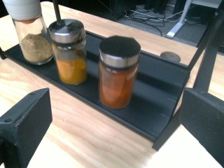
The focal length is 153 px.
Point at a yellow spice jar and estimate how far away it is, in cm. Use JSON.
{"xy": [68, 52], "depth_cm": 23.9}
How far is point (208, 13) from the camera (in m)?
1.893
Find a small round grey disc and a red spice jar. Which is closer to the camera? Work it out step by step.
Small round grey disc: pixel (170, 57), depth ≈ 37.2 cm
Red spice jar: pixel (118, 72), depth ≈ 19.7 cm
Compare the depths: 19.7 < 37.2
Closer: red spice jar
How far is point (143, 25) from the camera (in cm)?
194.3
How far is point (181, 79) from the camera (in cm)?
30.4
